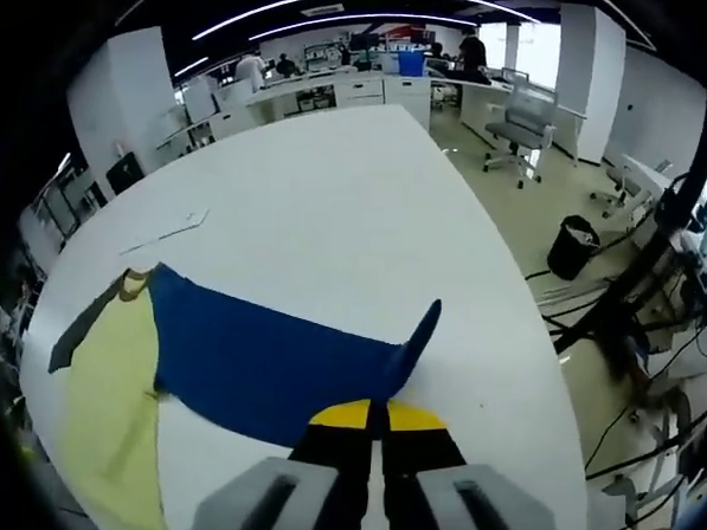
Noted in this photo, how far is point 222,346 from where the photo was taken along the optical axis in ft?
0.715

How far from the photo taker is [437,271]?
255 millimetres

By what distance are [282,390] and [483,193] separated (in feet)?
6.350

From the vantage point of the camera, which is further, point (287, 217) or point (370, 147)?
point (370, 147)

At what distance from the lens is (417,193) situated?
0.358 metres

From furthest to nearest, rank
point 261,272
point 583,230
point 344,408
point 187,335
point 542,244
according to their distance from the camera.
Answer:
1. point 542,244
2. point 583,230
3. point 261,272
4. point 187,335
5. point 344,408

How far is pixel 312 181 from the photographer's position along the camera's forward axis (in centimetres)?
42.1

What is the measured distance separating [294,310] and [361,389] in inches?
4.24

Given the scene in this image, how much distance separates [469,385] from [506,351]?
4.8 cm

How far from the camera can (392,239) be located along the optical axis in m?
0.295

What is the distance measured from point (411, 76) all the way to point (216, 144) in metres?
1.774

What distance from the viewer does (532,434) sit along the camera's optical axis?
0.129 metres

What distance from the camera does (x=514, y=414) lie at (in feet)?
0.477

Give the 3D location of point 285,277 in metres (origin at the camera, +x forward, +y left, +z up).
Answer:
(0.278, 0.077, -0.013)

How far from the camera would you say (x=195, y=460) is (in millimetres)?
144

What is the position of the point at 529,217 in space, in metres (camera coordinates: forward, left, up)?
(1.450, -1.250, 0.375)

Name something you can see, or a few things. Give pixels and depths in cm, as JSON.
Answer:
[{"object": "office chair", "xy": [509, 133], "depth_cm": 154.8}]

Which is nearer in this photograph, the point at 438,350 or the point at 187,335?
the point at 438,350
